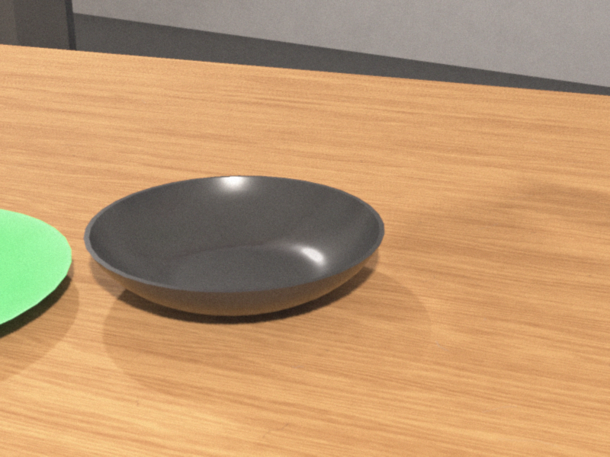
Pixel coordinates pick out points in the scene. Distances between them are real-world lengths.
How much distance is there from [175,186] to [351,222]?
11.7 centimetres

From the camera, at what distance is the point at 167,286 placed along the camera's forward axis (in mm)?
486

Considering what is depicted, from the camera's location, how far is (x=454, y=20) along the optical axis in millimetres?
4146

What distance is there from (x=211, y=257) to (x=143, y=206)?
5.5cm

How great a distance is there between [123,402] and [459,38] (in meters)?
3.883

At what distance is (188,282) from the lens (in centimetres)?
56.2

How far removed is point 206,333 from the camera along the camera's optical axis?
515 mm

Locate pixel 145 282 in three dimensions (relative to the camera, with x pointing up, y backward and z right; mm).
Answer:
(-27, -490, -80)

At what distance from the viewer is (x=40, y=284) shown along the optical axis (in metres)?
0.535

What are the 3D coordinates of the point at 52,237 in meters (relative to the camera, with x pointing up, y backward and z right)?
(-0.005, -0.590, -0.152)

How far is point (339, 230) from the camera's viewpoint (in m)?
0.595

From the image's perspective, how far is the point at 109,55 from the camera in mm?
1110

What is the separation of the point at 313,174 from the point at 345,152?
5.7 centimetres

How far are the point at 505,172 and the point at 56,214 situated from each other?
1.095 feet

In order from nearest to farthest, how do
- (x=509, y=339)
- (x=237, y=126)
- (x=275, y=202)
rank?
(x=509, y=339) < (x=275, y=202) < (x=237, y=126)

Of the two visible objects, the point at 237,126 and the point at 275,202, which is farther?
the point at 237,126

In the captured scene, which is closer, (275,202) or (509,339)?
(509,339)

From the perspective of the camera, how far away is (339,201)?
606 mm

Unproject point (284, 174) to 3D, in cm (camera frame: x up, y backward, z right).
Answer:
(4.1, -74.4, -1.5)

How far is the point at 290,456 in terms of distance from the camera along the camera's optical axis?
1.364ft

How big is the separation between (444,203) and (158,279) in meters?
0.224

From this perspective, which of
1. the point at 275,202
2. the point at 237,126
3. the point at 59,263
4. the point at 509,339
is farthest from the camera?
the point at 237,126

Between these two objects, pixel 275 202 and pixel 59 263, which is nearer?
pixel 59 263
